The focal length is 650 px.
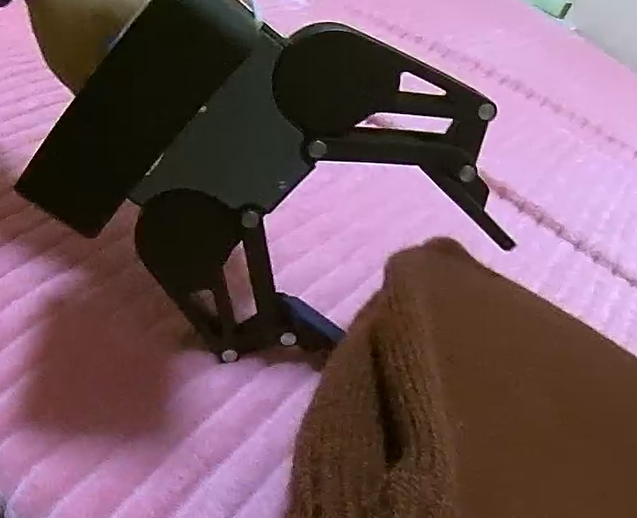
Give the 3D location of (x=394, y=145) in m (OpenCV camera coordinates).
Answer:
(0.028, -0.045, 0.249)

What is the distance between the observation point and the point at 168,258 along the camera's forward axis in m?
0.26

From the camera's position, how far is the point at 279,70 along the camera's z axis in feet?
0.76

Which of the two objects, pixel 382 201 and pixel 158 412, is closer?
pixel 158 412

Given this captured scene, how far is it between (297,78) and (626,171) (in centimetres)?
60.4

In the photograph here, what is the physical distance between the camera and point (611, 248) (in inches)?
21.09

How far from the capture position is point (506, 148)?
0.62 m

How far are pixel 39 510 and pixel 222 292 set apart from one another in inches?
4.50

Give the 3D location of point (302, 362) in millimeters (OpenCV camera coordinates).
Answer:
(-8, 48, 303)

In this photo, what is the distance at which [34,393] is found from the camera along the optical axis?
251mm

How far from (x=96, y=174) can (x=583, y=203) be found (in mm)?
498

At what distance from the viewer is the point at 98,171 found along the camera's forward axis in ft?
0.69

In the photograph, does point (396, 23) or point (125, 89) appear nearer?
point (125, 89)

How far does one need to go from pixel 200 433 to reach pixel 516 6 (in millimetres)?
1286

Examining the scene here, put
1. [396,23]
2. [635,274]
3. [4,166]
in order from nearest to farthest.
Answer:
[4,166] → [635,274] → [396,23]

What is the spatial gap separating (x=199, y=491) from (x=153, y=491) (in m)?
0.02

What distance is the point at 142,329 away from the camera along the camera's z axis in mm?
294

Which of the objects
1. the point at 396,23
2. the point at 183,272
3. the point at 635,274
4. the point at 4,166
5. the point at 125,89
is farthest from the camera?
the point at 396,23

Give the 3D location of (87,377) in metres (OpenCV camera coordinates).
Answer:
(-0.100, 0.047, 0.265)

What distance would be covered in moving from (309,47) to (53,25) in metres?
0.11

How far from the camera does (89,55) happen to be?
247 mm

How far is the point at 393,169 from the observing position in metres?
0.50

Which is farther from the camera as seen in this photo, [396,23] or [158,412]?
[396,23]
